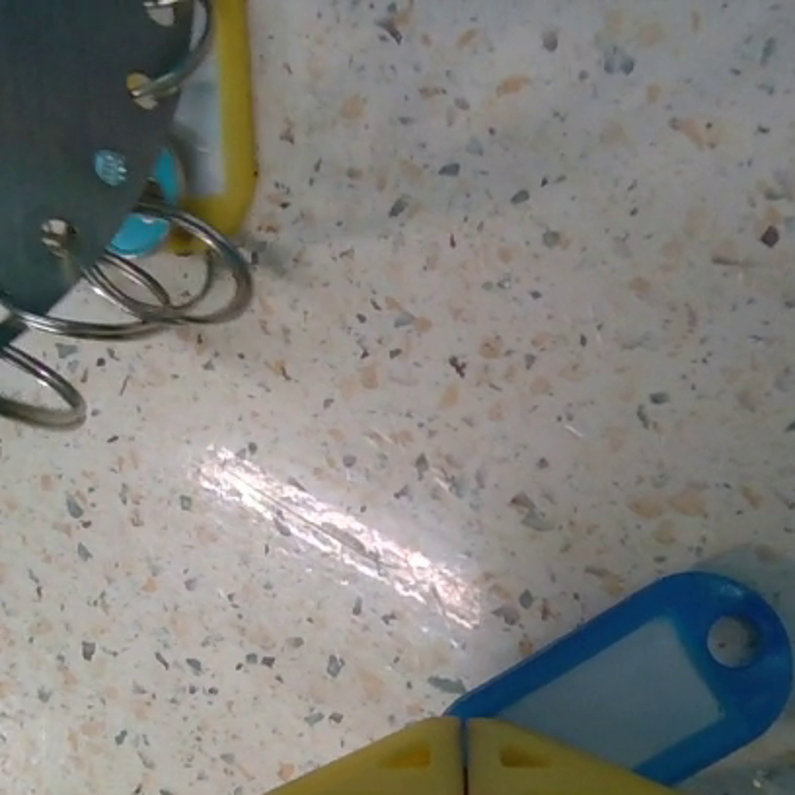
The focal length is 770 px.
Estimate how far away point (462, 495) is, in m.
0.10
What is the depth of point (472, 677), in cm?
10.8
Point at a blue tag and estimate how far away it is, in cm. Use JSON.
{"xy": [634, 690], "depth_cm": 9.4}
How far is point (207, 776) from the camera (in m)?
0.12
